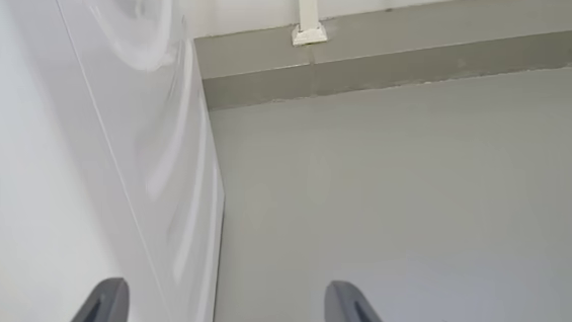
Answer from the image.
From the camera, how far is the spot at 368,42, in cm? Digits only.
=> 107.8
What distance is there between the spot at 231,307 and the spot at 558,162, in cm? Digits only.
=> 51.5
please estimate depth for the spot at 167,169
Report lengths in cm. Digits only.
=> 43.3
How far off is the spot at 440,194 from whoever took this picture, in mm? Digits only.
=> 744
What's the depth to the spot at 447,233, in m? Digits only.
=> 0.679
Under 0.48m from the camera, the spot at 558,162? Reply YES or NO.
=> NO.
